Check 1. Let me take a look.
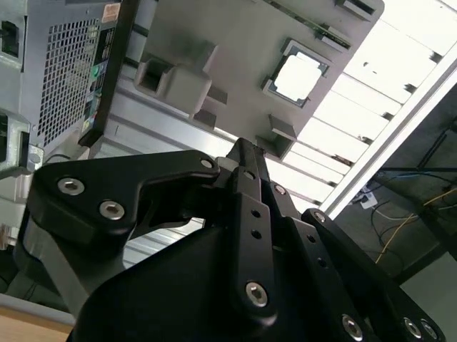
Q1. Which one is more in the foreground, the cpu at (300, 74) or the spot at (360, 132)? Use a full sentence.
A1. The cpu at (300, 74) and the spot at (360, 132) differ in depth, and the closer of them is the cpu at (300, 74).

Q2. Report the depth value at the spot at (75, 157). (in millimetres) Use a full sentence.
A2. The camera is separated from the spot at (75, 157) by 315 millimeters.

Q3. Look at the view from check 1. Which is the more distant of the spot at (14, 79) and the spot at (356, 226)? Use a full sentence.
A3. Between the spot at (356, 226) and the spot at (14, 79), the one that lies farther from the camera is the spot at (356, 226).

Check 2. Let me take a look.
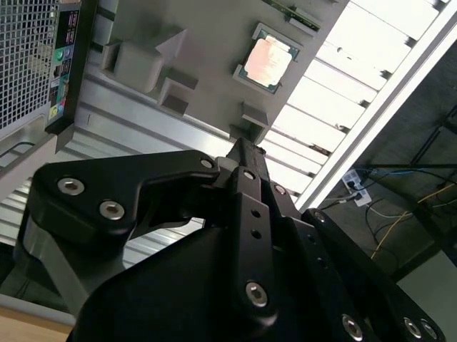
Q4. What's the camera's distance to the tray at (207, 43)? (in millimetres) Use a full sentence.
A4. The distance from the camera to the tray at (207, 43) is 316 millimeters.

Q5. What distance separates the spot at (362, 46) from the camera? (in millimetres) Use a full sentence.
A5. The spot at (362, 46) lies at roughly 319 millimeters from the camera.

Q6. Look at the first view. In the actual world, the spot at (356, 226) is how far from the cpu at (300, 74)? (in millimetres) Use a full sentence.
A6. Measured point to point, the spot at (356, 226) and the cpu at (300, 74) are 1421 millimeters apart.

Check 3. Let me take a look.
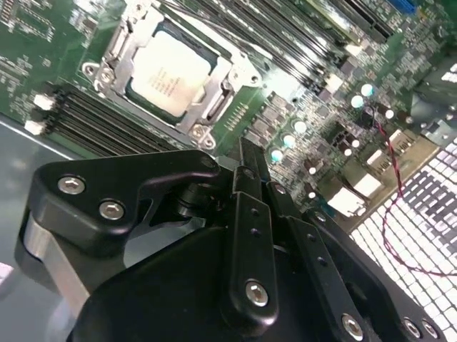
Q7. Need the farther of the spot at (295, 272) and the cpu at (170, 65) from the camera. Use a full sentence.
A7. Comparing the spot at (295, 272) with the cpu at (170, 65), the object at greater depth is the cpu at (170, 65).

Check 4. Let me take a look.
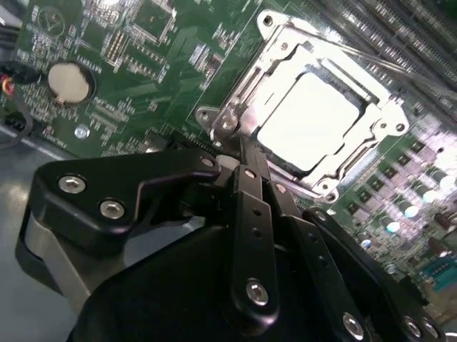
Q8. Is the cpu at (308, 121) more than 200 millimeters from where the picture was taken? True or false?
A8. False.

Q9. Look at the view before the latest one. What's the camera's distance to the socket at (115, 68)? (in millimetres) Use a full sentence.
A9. In camera coordinates, the socket at (115, 68) has a depth of 185 millimeters.

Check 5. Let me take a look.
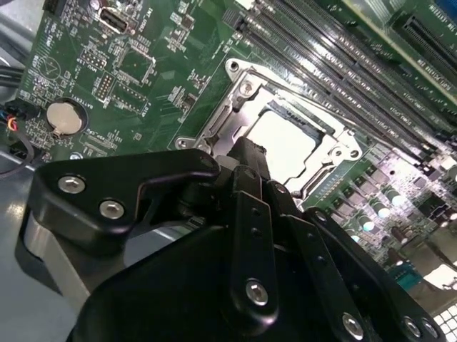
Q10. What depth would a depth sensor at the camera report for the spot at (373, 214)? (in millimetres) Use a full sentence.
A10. By my estimate, the spot at (373, 214) is 207 millimeters from the camera.

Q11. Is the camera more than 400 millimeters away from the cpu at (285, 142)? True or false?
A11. False.

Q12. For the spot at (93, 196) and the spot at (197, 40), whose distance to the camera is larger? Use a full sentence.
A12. Of the spot at (93, 196) and the spot at (197, 40), the one farther from the camera is the spot at (197, 40).

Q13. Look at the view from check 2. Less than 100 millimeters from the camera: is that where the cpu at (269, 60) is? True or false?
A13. False.

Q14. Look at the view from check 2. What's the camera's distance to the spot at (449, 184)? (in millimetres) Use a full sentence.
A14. The depth of the spot at (449, 184) is 1339 millimeters.

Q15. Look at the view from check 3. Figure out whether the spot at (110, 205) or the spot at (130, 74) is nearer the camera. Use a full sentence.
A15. Out of the spot at (130, 74) and the spot at (110, 205), closest to the camera is the spot at (110, 205).

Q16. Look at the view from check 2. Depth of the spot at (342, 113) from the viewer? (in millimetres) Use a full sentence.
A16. The spot at (342, 113) has a depth from the camera of 360 millimeters.

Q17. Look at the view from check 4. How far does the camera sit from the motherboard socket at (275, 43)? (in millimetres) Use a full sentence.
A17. Seen from the camera, the motherboard socket at (275, 43) lies at a depth of 136 millimeters.

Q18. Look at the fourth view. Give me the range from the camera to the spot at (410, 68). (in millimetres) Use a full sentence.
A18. Seen from the camera, the spot at (410, 68) lies at a depth of 144 millimeters.

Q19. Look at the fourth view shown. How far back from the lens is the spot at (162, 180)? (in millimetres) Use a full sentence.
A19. Seen from the camera, the spot at (162, 180) lies at a depth of 91 millimeters.

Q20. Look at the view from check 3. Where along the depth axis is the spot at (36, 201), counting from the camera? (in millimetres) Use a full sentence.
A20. From where the picture was taken, the spot at (36, 201) is about 67 millimeters away.

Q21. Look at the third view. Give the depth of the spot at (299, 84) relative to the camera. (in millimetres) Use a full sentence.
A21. The distance from the camera to the spot at (299, 84) comes out to 196 millimeters.

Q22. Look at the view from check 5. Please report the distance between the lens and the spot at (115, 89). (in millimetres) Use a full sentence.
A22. The spot at (115, 89) lies at roughly 165 millimeters from the camera.

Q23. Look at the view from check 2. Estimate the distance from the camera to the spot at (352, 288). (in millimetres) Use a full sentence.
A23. The estimated depth of the spot at (352, 288) from the camera is 95 millimeters.

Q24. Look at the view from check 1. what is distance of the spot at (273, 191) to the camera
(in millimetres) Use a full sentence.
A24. From where the picture was taken, the spot at (273, 191) is about 121 millimeters away.

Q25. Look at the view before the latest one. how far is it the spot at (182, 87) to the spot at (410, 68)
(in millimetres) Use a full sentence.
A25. A straight line from the spot at (182, 87) to the spot at (410, 68) would be 118 millimeters long.

